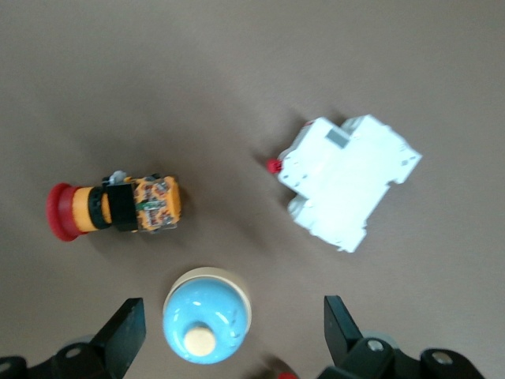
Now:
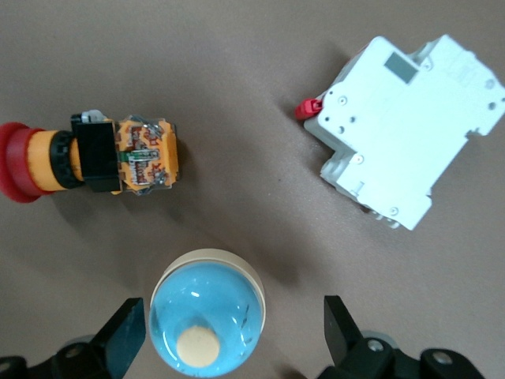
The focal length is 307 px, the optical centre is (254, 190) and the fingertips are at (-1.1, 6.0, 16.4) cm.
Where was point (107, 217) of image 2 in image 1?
[128, 247]
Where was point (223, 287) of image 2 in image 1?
[217, 297]
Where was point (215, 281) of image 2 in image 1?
[211, 293]
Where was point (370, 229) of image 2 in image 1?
[329, 248]
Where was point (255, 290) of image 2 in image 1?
[241, 298]
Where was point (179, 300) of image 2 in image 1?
[185, 308]
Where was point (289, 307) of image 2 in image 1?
[270, 309]
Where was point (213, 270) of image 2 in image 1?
[209, 284]
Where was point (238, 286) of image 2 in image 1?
[228, 296]
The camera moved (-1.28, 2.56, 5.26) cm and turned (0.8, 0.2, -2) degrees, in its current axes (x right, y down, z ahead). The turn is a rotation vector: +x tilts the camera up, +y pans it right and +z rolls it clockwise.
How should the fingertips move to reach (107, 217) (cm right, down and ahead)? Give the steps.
Match in image 1: (128, 247)
Lens distortion: small
Without the rotation = (128, 247) rotated by (-0.8, -0.2, 2) degrees = (124, 247)
Shift in y = 247 - 217 = 30 px
Pixels from centre = 247 - 190 = 57 px
Depth = (focal length * move down - pixels from centre * move ahead) / shift = (307 * 2.56 - 57 * 5.26) / 30 = (785.92 - 299.82) / 30 = 486.1 / 30 = 16.2 cm
Right of the camera = (x - centre x) * depth / focal length = (107 - 254) * 16.2 / 307 = -7.8 cm
Down from the camera = (y - centre y) * depth / focal length = (217 - 190) * 16.2 / 307 = 1.4 cm
From the fingertips = (right, down, depth) - fingertips = (-7.8, 1.4, 16.2) - (-1.1, 6.0, 16.4) = (-6.7, -4.6, -0.2) cm
Between the fingers? no
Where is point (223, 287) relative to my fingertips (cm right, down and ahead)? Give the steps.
Match in image 1: (217, 297)
Lens distortion: small
Without the rotation = (217, 297) rotated by (-0.8, -0.2, 2) degrees = (212, 300)
Shift in y = 300 - 287 = 13 px
Pixels from centre = 300 - 190 = 110 px
Depth = (focal length * move down - pixels from centre * move ahead) / shift = (307 * 2.56 - 110 * 5.26) / 13 = (785.92 - 578.6) / 13 = 207.32 / 13 = 15.9 cm
Right of the camera = (x - centre x) * depth / focal length = (223 - 254) * 15.9 / 307 = -1.6 cm
Down from the camera = (y - centre y) * depth / focal length = (287 - 190) * 15.9 / 307 = 5.0 cm
From the fingertips = (right, down, depth) - fingertips = (-1.6, 5.0, 15.9) - (-1.1, 6.0, 16.4) = (-0.5, -1.0, -0.5) cm
Between the fingers? yes
